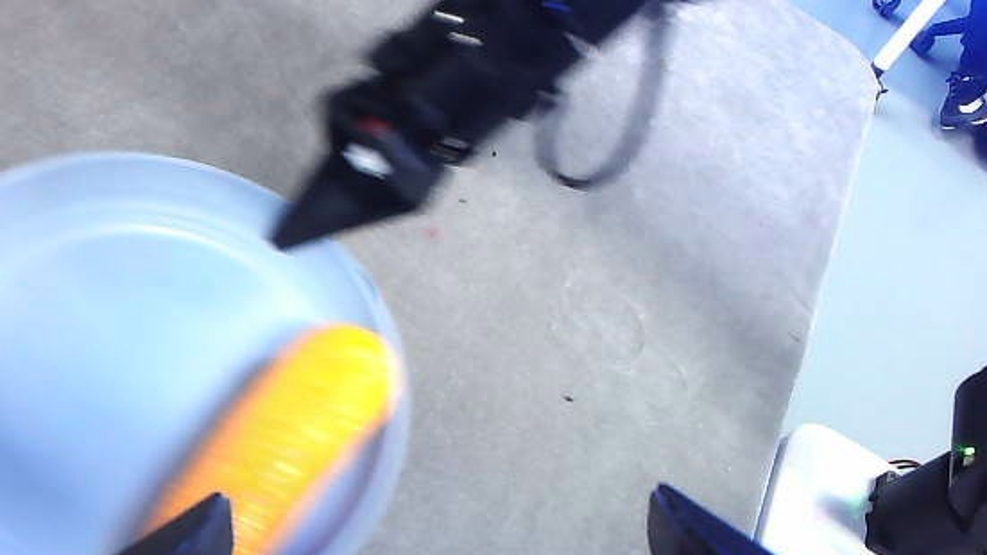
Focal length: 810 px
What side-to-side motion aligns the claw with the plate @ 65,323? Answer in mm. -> About 180 millimetres to the left.
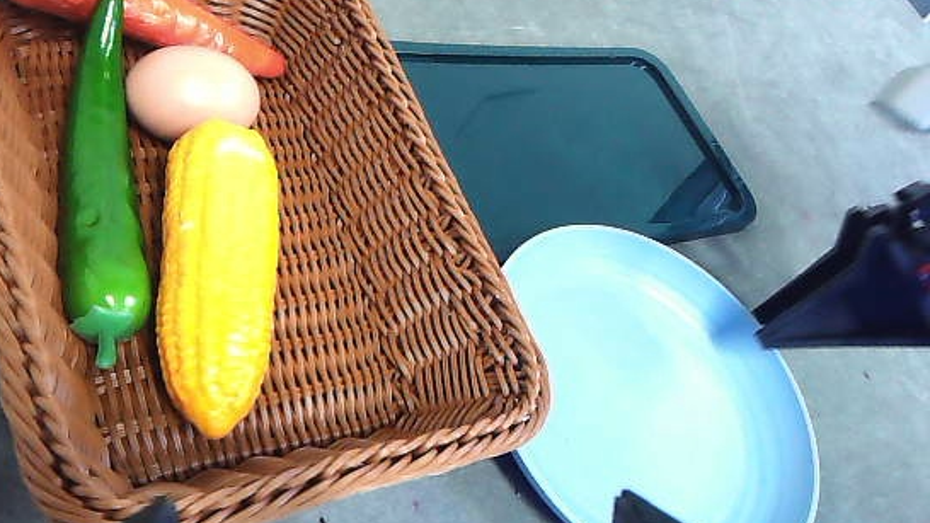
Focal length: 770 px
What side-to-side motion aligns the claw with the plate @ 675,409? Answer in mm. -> About 152 millimetres to the right.
